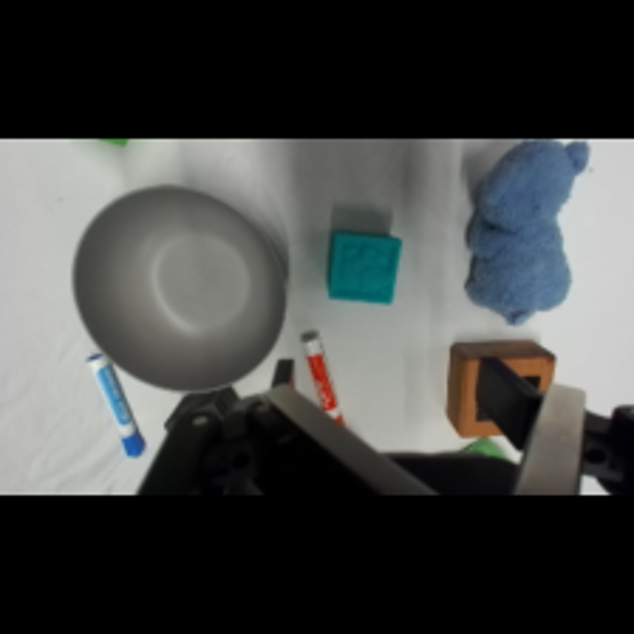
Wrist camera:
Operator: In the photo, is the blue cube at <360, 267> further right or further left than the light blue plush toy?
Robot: Left.
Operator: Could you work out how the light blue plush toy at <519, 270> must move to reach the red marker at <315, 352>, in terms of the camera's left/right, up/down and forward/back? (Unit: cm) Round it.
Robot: Left by 17 cm, then down by 8 cm, then forward by 5 cm.
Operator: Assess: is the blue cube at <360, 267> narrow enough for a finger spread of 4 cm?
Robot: No.
